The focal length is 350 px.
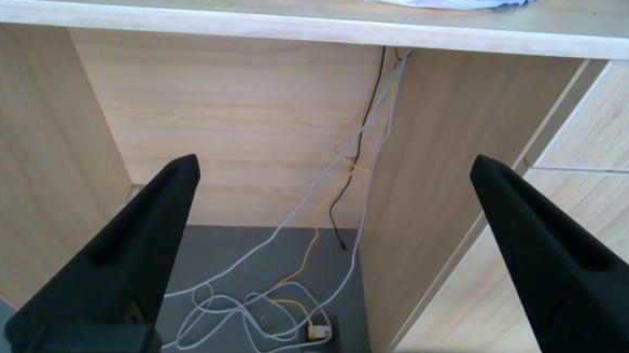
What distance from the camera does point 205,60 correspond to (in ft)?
2.731

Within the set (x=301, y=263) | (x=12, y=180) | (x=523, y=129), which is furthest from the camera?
(x=301, y=263)

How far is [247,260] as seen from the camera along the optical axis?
1181 millimetres

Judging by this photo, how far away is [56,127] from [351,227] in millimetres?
883

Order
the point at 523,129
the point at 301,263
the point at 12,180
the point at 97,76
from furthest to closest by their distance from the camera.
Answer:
the point at 301,263
the point at 97,76
the point at 12,180
the point at 523,129

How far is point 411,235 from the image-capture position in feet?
2.464

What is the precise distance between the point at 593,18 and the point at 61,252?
946 millimetres

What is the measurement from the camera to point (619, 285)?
0.077 meters

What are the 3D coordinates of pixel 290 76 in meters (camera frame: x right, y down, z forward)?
(-0.054, -0.232, 0.864)

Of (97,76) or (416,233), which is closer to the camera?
(416,233)

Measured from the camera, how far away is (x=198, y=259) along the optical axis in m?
1.176

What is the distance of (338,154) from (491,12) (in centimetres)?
74.3

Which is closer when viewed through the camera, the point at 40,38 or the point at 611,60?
the point at 611,60

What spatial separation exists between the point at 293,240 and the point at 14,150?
79.7 cm

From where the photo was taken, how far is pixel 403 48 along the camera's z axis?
2.521ft

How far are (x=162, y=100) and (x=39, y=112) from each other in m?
0.260

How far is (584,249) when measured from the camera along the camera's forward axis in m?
0.088

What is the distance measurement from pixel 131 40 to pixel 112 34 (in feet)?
0.138

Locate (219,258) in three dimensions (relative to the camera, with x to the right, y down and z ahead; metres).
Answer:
(-0.305, 0.271, 1.182)

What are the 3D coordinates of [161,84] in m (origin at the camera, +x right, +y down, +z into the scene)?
(-0.361, -0.217, 0.871)

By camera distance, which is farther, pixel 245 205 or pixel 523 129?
pixel 245 205

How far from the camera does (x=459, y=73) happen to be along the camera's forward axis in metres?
0.575

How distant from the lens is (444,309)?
67.4 centimetres
